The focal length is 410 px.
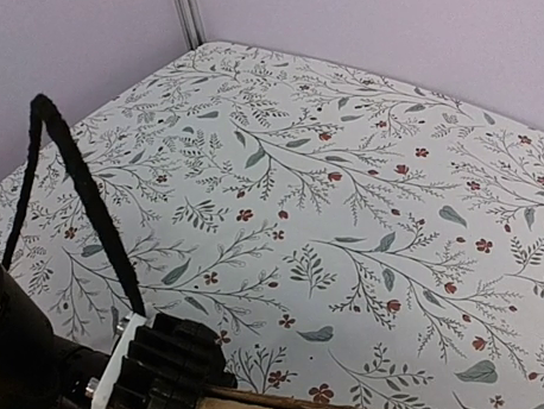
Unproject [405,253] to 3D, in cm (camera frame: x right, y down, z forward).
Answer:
(12.0, 4.3, 34.7)

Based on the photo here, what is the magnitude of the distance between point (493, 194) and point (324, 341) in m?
0.238

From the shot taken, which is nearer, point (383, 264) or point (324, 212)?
point (383, 264)

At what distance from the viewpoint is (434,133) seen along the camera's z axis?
0.462m

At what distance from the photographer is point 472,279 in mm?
316

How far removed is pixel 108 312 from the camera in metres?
0.346

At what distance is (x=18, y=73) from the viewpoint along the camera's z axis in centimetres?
54.7

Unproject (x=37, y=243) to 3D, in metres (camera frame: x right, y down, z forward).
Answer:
(-0.280, 0.043, 0.427)

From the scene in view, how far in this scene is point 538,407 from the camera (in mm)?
228

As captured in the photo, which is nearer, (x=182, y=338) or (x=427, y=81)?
(x=182, y=338)

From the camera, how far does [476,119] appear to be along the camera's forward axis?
0.473 meters

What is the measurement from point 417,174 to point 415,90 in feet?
0.596

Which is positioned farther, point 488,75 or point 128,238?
point 488,75

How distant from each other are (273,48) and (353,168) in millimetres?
359

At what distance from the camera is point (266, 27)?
66.9 centimetres

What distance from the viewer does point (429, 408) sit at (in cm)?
24.9

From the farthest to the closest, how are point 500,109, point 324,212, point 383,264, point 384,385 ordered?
1. point 500,109
2. point 324,212
3. point 383,264
4. point 384,385

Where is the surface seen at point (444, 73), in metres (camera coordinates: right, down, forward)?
(0.237, -0.182, 0.505)

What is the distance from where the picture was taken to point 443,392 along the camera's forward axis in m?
0.254

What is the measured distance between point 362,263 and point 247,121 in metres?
0.268

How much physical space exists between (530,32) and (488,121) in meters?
0.131

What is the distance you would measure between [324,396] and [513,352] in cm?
15.3

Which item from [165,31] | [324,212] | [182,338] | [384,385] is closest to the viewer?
[182,338]
